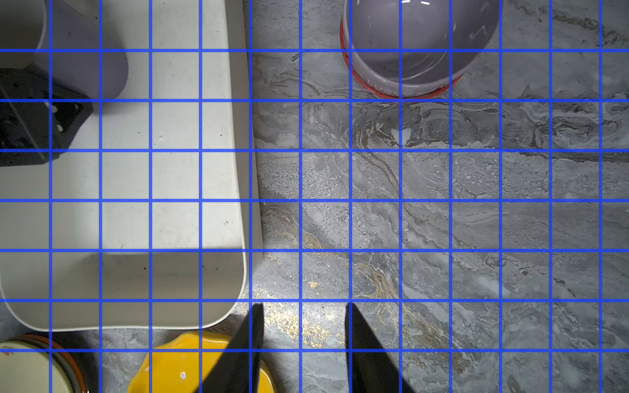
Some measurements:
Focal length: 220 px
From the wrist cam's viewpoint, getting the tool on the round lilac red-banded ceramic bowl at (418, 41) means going up.
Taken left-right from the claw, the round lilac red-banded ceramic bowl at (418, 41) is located 118 millimetres right.
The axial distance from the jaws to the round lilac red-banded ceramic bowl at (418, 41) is 195 millimetres.
